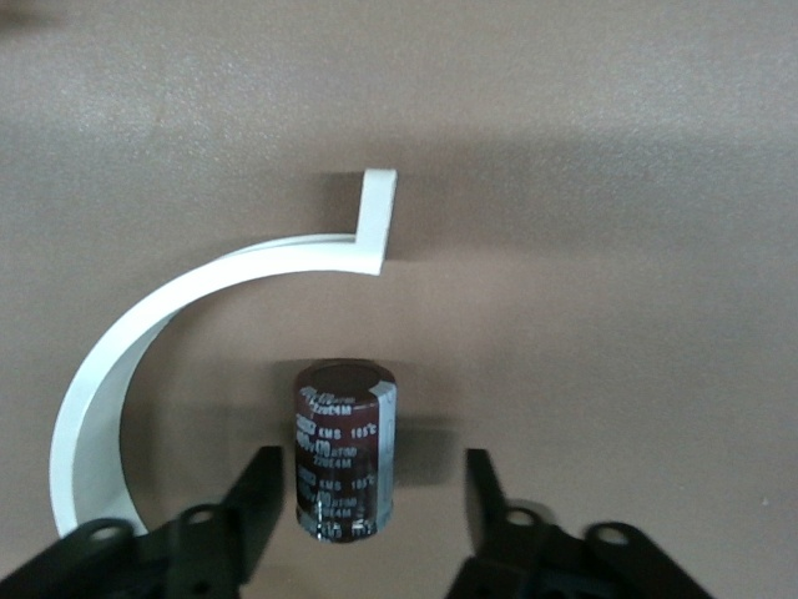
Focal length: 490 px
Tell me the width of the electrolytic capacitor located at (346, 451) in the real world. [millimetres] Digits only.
28
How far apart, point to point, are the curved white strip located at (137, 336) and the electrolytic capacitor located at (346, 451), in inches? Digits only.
2.4
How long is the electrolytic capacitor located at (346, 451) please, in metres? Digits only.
0.054
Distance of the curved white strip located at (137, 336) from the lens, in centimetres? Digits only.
12.4
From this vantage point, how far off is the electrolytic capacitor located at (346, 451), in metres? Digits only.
0.131
